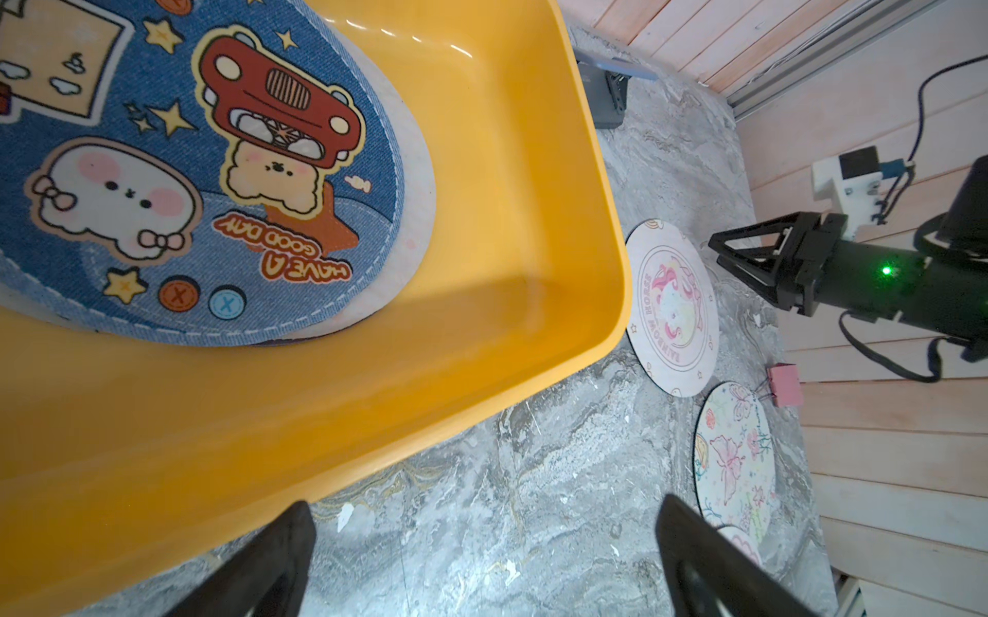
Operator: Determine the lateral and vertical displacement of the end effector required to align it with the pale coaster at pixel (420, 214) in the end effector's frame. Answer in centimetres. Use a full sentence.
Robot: The gripper should go 4.2 centimetres to the left and 4.1 centimetres up.
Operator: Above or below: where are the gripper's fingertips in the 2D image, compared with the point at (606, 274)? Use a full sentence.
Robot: The gripper's fingertips appear below the point at (606, 274) in the 2D image.
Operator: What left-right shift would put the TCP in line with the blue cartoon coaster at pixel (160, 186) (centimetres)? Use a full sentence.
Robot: The left-right offset of the blue cartoon coaster at pixel (160, 186) with respect to the end effector is 13.9 centimetres to the left.
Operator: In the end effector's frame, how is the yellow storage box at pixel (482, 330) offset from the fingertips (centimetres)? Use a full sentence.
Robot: The gripper should go 0.3 centimetres to the left, 2.9 centimetres down and 14.3 centimetres forward.
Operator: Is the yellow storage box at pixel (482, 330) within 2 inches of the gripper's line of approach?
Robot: Yes
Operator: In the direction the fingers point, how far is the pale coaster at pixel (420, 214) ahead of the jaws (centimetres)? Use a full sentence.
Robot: The approach depth from the fingertips to the pale coaster at pixel (420, 214) is about 15.9 centimetres.
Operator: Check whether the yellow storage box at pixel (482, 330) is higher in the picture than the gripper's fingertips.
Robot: Yes.
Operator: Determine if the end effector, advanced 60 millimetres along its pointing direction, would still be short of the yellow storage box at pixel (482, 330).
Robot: Yes
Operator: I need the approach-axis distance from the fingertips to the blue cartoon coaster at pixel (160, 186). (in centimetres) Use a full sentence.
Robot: To be level with the blue cartoon coaster at pixel (160, 186), the gripper must still advance 9.2 centimetres.
